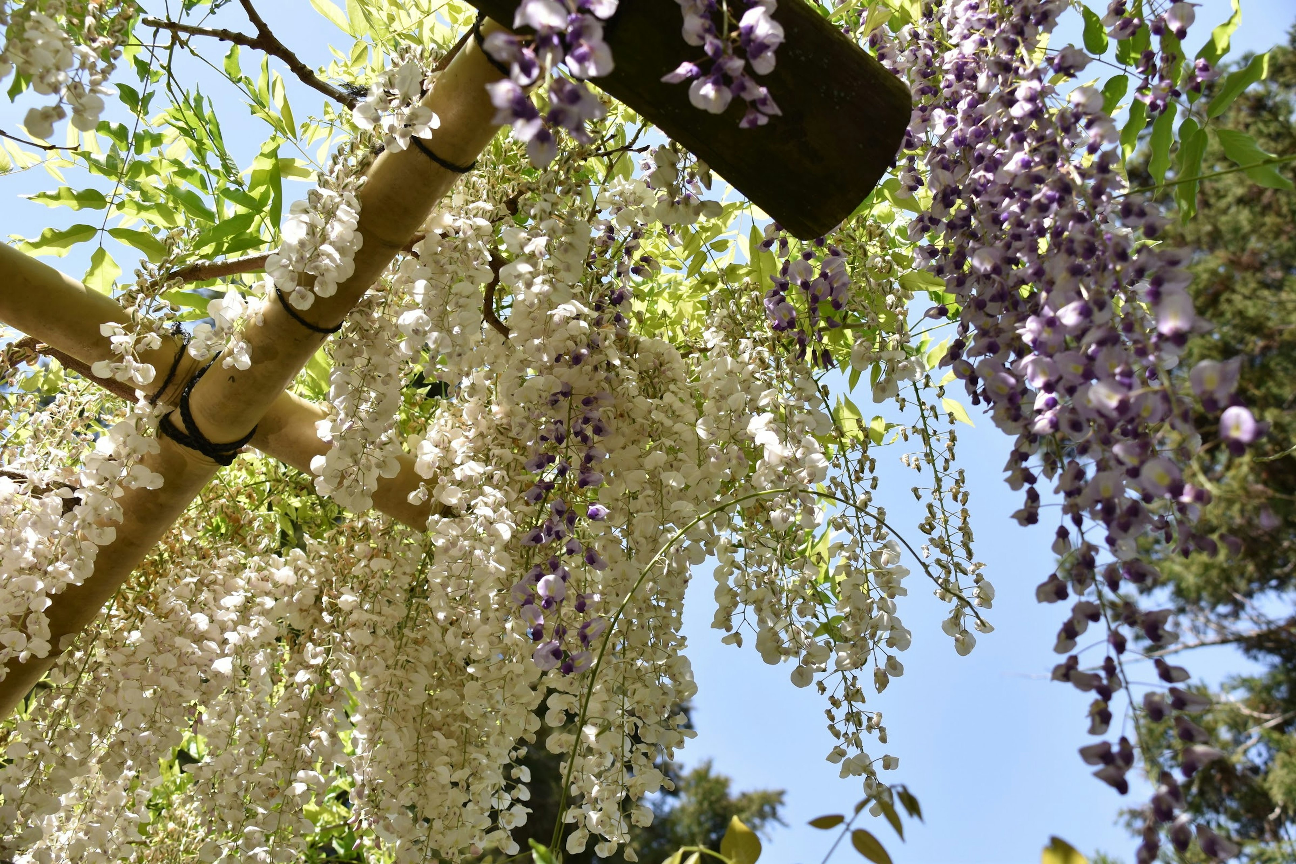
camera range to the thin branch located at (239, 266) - 1155 mm
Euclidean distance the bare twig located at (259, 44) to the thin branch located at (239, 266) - 210 mm
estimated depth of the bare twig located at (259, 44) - 1050 mm
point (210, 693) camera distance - 1122 mm
